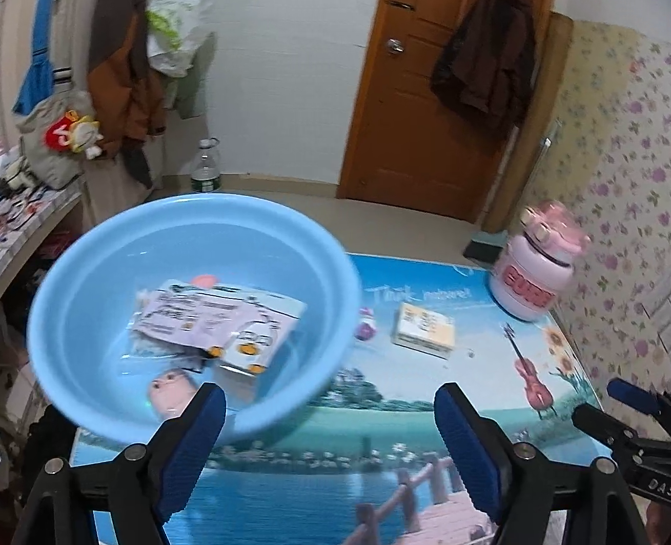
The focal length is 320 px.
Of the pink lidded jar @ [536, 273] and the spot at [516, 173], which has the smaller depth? the pink lidded jar @ [536, 273]
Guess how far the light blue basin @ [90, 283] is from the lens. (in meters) 0.222 meters
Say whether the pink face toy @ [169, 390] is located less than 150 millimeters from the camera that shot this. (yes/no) no
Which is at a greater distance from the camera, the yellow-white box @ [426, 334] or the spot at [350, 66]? the spot at [350, 66]
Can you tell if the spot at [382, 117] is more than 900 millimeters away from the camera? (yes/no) yes
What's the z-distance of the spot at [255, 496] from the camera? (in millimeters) 178 millimeters
